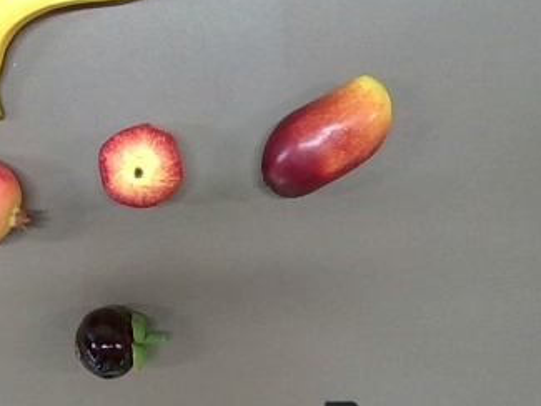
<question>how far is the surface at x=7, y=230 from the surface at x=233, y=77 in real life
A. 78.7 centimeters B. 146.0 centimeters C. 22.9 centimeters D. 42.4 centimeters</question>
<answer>C</answer>
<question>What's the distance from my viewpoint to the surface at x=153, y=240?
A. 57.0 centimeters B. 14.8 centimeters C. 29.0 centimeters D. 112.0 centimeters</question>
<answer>A</answer>
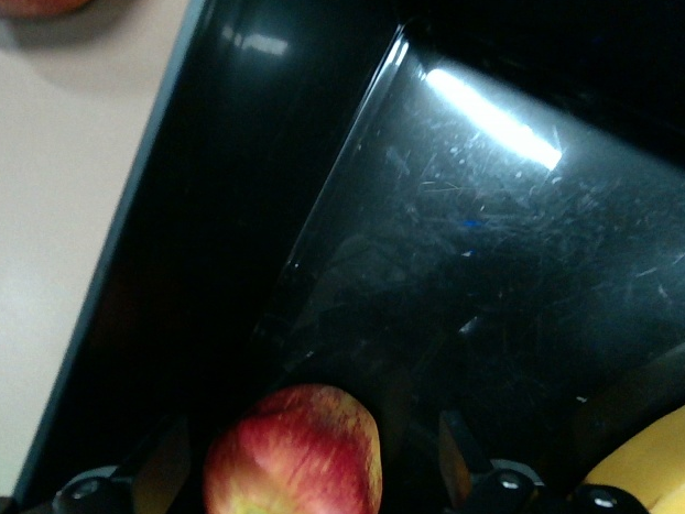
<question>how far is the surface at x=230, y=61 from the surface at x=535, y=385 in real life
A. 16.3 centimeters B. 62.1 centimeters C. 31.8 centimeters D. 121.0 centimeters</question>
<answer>A</answer>
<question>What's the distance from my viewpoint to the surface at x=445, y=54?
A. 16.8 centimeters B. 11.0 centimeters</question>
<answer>A</answer>
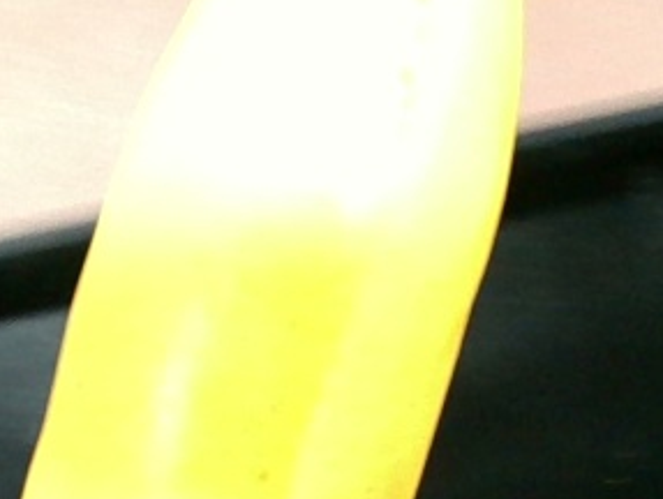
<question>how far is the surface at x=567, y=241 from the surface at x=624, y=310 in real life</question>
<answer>3.1 centimeters</answer>
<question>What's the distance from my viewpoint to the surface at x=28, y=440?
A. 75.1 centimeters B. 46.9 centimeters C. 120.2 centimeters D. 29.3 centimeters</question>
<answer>D</answer>
